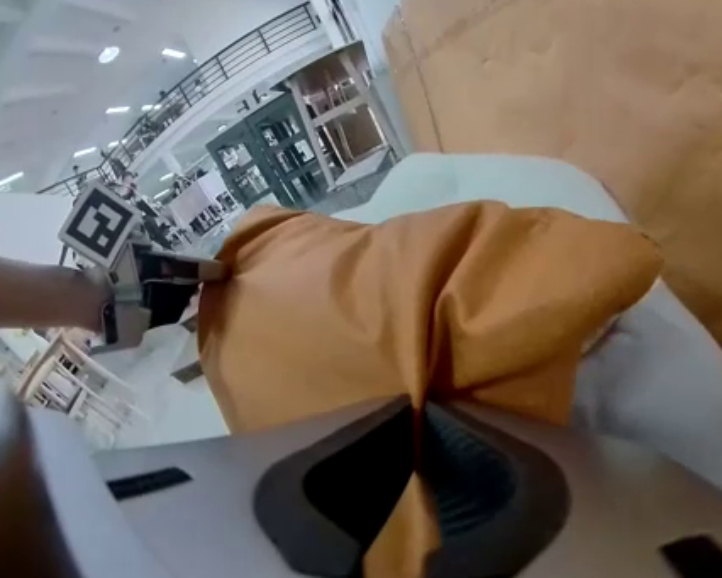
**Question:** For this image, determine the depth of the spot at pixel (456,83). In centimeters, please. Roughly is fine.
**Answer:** 62 cm.

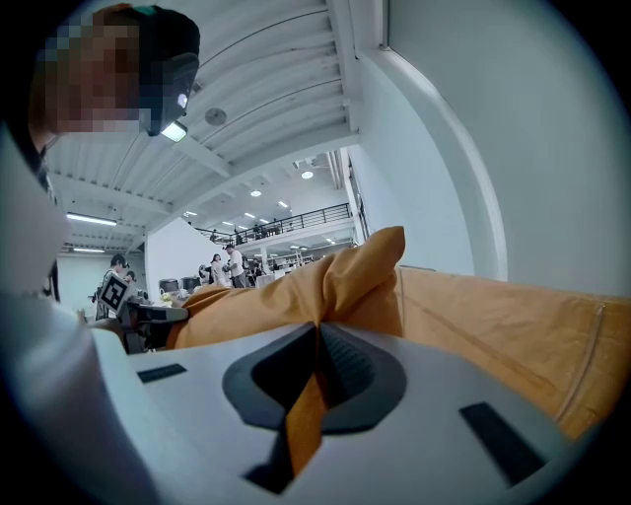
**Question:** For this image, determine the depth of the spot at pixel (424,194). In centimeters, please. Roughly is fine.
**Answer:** 69 cm.

